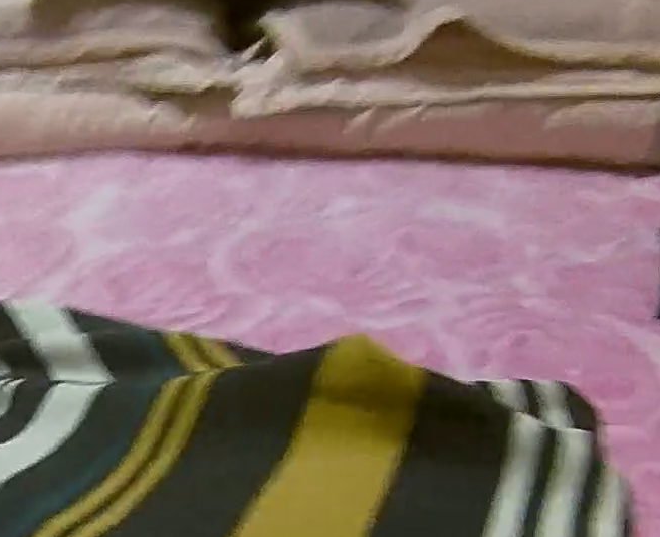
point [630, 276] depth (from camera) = 0.46m.
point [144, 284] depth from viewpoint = 0.40m.
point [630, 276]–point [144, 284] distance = 0.30m.
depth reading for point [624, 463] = 0.28m.
